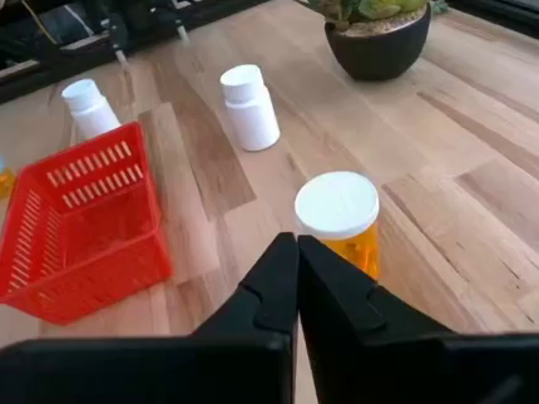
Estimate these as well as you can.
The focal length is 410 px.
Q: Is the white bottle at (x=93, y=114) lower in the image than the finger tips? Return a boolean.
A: False.
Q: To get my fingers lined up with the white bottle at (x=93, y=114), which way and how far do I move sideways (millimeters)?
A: Just about 189 mm to the left.
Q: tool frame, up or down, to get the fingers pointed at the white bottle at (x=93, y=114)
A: It's down in the gripper's frame.
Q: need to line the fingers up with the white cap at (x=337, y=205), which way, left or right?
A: right
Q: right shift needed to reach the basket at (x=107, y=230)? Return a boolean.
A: false
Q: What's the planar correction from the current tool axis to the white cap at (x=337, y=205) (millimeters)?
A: The gripper should go 29 mm to the right and 33 mm down.
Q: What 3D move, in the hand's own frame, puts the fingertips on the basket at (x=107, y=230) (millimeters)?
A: The fingertips will meet the basket at (x=107, y=230) after a gripper-frame move of 144 mm to the left, 108 mm down and 215 mm forward.
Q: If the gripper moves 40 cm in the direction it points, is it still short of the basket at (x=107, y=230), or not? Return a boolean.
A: false
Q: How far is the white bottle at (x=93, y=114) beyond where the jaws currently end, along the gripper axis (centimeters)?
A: Close to 33.0 cm.
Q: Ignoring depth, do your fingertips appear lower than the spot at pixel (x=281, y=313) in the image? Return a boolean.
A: False.
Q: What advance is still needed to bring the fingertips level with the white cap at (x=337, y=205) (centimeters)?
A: That'd be 10.2 cm.
